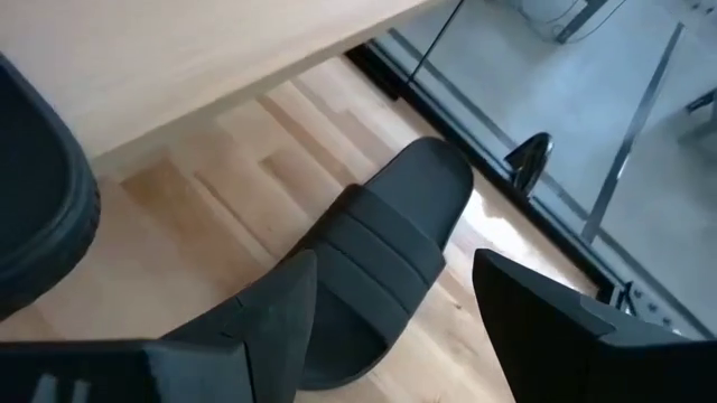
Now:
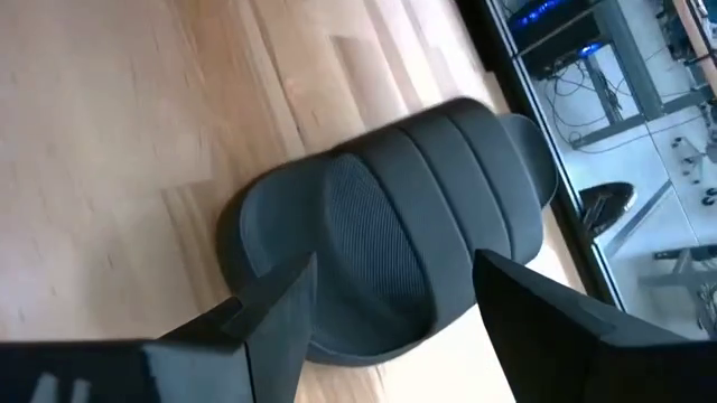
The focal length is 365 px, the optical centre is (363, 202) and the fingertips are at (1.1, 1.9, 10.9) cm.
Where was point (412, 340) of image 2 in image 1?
[379, 354]
